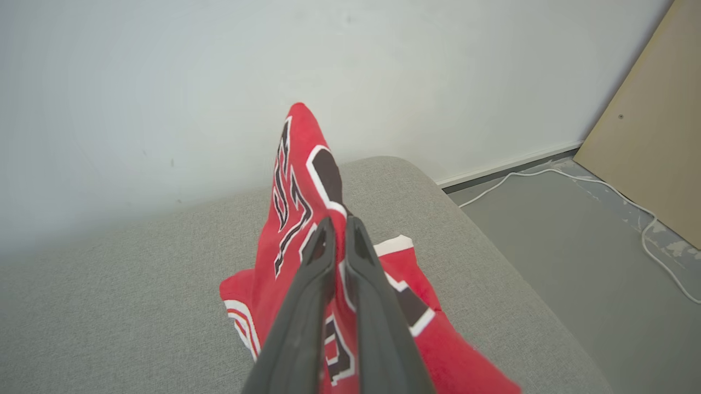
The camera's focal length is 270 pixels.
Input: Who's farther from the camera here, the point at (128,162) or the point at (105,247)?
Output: point at (128,162)
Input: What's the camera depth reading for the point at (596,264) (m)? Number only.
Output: 0.667
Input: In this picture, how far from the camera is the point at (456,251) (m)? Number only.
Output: 0.349
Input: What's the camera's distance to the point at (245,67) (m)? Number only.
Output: 0.438
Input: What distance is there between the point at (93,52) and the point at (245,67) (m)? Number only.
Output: 0.204
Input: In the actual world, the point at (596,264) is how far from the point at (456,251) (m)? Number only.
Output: 0.598
